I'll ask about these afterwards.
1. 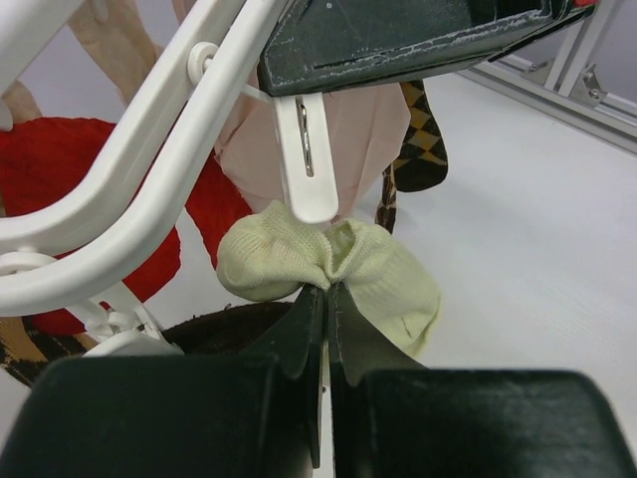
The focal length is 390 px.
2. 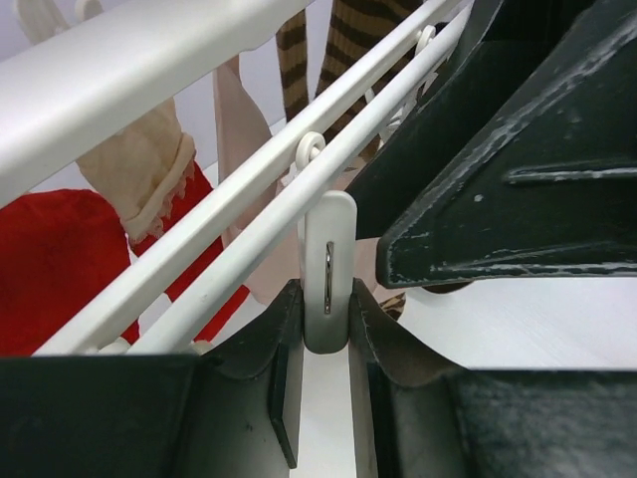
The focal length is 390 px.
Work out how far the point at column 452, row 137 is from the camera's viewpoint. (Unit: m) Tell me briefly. Estimated at 0.126m.
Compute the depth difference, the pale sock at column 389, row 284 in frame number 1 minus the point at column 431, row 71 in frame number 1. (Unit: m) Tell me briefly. Roughly 0.034m farther from the camera.
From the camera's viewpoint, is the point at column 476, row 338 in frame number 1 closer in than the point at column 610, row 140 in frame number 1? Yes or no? Yes
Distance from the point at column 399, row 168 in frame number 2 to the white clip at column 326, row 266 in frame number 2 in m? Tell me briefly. Estimated: 0.039m.
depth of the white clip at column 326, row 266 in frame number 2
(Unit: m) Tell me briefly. Its depth is about 0.117m.
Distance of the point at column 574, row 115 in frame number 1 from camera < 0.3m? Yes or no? No
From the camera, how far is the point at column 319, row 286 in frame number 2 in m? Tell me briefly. Maybe 0.119m.
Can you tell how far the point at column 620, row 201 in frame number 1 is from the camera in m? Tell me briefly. Its depth is about 0.515m.
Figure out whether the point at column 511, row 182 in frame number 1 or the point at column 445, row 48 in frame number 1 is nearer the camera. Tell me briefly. The point at column 445, row 48 in frame number 1 is closest.
